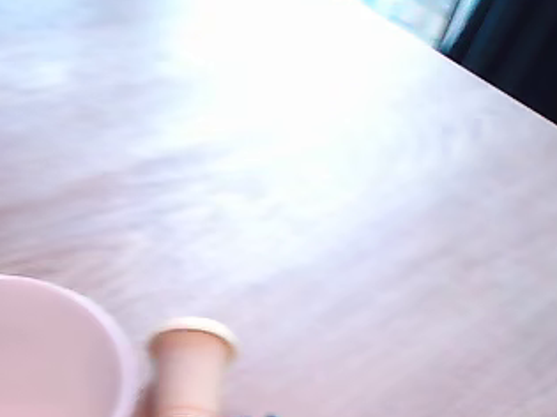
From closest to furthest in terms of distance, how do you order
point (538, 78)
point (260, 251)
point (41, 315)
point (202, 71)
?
point (41, 315) < point (260, 251) < point (202, 71) < point (538, 78)

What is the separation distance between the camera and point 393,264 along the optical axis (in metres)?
0.437

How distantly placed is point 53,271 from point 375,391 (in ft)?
0.520

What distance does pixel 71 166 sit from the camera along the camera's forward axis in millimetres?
436

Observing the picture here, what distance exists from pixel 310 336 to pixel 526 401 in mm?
104

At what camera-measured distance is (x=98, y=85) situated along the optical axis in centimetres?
50.8

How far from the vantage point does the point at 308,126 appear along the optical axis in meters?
0.531

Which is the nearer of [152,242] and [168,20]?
[152,242]

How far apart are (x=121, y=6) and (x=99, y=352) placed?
41.4cm

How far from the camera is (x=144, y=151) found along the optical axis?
46.3 cm

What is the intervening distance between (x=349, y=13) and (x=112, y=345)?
1.677 feet

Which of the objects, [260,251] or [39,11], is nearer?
[260,251]

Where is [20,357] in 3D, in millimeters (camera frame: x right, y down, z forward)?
(-87, 50, 262)

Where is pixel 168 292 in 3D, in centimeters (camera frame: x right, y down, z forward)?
(-5.2, 4.0, 37.7)

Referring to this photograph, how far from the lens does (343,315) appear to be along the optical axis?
39.5 cm

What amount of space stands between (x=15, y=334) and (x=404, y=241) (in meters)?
0.254

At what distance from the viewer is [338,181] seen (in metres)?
0.488

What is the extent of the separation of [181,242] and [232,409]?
0.346 feet

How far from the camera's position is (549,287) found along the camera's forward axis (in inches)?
17.92

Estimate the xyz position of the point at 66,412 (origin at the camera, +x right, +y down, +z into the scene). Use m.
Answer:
(-0.073, 0.070, 0.267)

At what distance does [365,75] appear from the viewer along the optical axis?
1.997 ft

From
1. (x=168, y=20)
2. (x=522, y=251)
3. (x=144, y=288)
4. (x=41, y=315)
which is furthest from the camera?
(x=168, y=20)

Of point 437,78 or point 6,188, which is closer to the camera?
point 6,188
